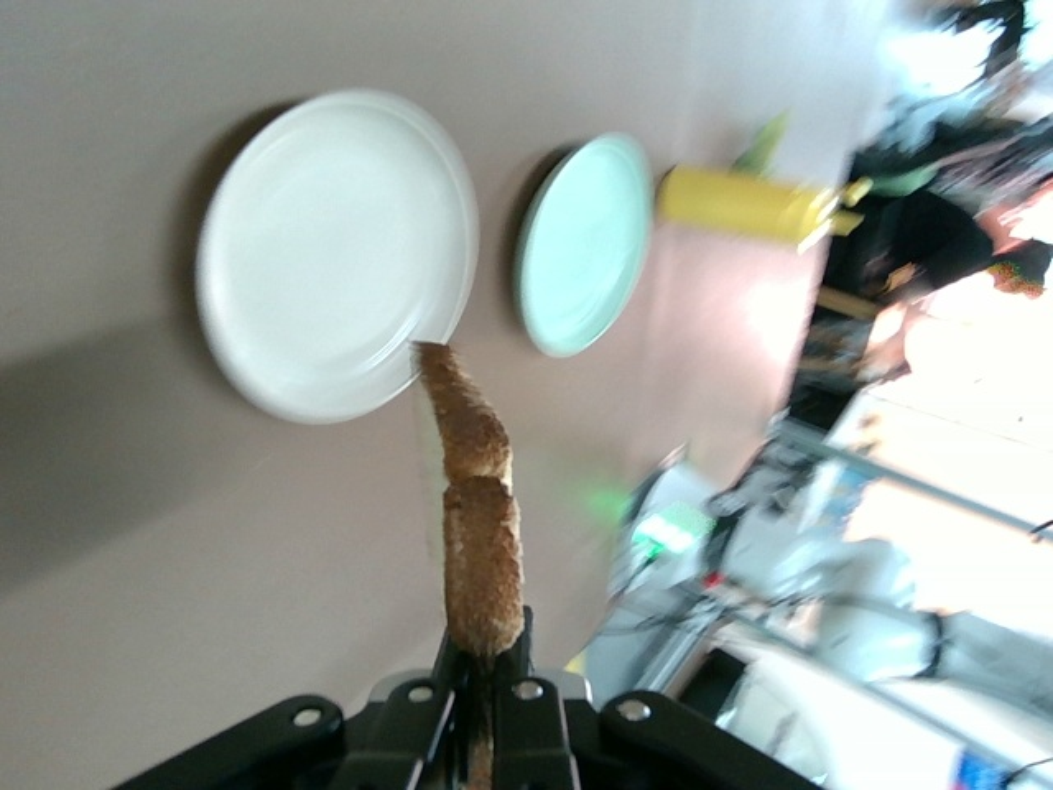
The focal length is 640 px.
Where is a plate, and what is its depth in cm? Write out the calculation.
Pixel: (341, 229)
Edge pixels: (222, 369), (449, 142)
Span in pixels = √((449 - 222)² + (369 - 142)²) = 321 px
Physical span ≈ 20.5 cm
Depth = focal length × physical span / span in pixels = 640 × 20.5 / 321 = 40.9 cm
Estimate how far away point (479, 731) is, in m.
0.127
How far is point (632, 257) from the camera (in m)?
0.686
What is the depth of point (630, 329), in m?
0.795
